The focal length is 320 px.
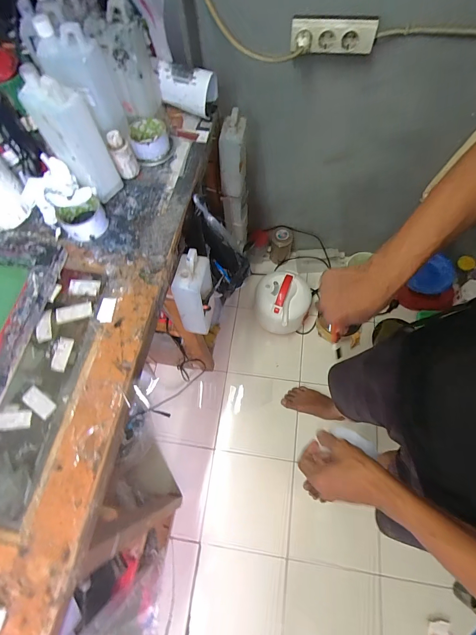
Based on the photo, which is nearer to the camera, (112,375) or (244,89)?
(112,375)

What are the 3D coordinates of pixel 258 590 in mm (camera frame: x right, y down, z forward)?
(65, 876, 1031)

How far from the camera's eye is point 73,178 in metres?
0.624

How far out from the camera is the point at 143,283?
0.583 meters

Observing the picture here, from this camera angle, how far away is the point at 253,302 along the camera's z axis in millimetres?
1465

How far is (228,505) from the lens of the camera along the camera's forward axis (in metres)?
1.138

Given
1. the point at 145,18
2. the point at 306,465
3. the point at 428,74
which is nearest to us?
the point at 306,465

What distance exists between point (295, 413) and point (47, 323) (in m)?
0.959

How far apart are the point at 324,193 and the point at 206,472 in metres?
1.121

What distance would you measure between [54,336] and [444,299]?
1.419 metres

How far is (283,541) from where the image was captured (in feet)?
3.578

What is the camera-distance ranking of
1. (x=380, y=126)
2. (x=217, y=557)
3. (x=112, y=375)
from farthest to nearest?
1. (x=217, y=557)
2. (x=380, y=126)
3. (x=112, y=375)

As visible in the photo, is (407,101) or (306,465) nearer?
(306,465)

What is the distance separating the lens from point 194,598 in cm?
103.0

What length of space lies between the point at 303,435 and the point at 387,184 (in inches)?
37.84

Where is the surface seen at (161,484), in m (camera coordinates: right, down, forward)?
(-0.269, 0.587, 1.128)

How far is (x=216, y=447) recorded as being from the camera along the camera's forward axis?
1.205 metres

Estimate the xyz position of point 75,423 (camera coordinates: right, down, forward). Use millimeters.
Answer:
(-250, 163, 494)

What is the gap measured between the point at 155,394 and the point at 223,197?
2.559 ft

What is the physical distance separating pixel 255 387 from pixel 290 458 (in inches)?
11.36

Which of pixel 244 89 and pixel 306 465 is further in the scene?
pixel 244 89

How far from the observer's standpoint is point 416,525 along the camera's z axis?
13.84 inches

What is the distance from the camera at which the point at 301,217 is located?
1.307 meters
